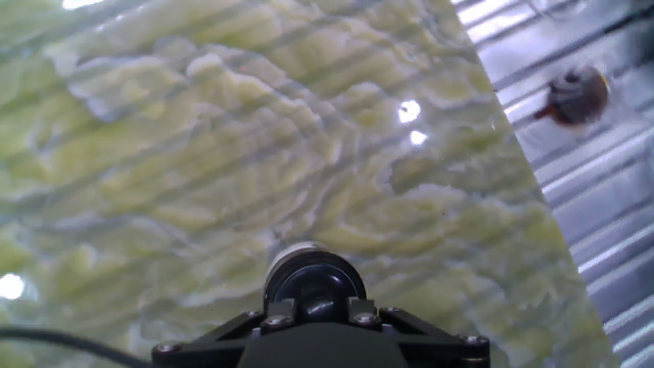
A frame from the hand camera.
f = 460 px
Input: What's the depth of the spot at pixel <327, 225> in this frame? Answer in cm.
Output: approximately 39.8 cm
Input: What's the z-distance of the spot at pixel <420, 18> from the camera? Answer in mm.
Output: approximately 416 mm
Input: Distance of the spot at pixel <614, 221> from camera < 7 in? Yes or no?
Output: no
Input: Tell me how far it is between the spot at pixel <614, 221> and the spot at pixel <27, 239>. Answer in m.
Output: approximately 0.511 m
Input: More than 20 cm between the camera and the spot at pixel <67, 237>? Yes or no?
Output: yes
